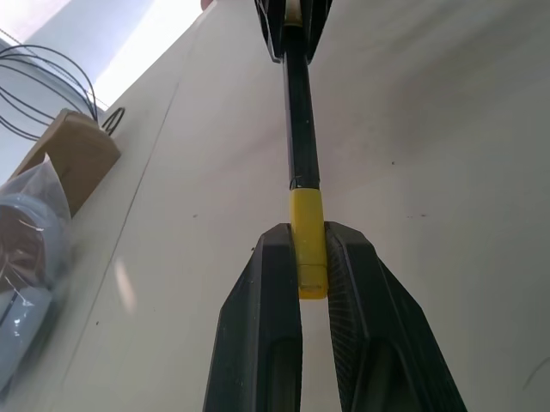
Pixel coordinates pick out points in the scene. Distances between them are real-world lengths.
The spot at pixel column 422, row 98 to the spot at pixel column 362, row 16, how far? 0.108 m
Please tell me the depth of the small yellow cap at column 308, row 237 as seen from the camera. 0.093 m
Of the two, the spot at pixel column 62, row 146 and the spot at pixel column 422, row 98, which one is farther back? the spot at pixel column 62, row 146
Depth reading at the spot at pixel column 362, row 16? 0.226 m
